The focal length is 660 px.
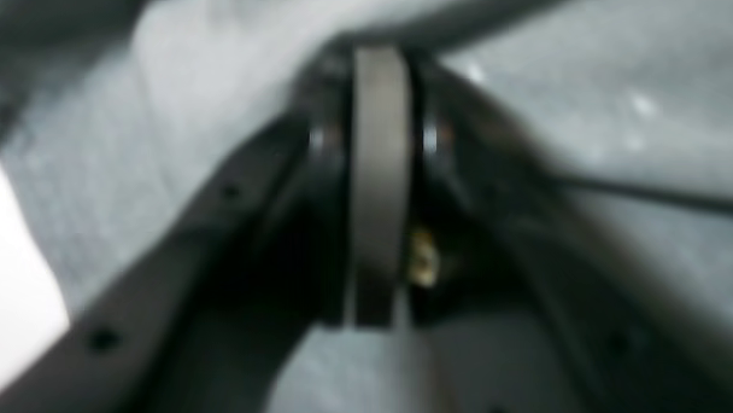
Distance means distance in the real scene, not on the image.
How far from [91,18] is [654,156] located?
12.1cm

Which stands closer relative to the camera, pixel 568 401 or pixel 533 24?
pixel 568 401

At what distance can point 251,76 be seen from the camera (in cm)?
12.8

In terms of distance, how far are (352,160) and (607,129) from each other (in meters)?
0.040

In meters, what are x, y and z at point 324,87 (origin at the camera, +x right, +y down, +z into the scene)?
(-0.007, -0.020, 0.107)

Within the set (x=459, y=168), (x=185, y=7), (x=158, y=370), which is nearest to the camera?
(x=158, y=370)

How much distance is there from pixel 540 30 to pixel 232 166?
0.175 ft

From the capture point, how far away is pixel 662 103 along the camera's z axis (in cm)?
9.7

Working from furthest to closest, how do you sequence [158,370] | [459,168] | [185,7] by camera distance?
[185,7] > [459,168] > [158,370]

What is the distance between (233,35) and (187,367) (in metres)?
0.080

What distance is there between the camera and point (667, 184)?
3.86 inches

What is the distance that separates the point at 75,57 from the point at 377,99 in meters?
0.088

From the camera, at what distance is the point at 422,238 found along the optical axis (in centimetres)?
10.5

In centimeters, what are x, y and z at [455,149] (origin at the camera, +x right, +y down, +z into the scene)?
(1.3, -0.9, 9.6)

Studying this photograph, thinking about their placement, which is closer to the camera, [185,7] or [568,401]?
[568,401]

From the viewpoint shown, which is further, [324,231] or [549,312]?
[324,231]

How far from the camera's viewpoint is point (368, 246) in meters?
0.104

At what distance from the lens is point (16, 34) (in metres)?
0.149

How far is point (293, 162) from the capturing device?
0.322ft

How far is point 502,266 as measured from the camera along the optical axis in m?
0.082

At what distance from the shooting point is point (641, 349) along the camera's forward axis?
2.57 inches

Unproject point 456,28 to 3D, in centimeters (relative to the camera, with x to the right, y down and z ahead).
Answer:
(1.5, -3.0, 10.9)

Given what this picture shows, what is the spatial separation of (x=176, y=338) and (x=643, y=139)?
72 mm
